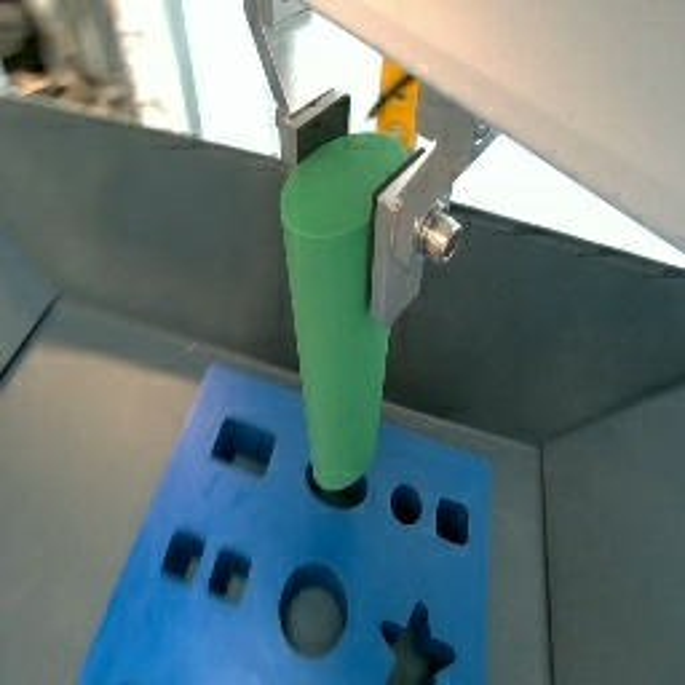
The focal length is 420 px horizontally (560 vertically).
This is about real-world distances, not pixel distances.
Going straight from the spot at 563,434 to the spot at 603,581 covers 0.10 m.
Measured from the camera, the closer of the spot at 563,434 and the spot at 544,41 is the spot at 544,41.
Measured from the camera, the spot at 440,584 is 0.27 m away.
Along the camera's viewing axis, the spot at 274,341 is 0.39 m out.
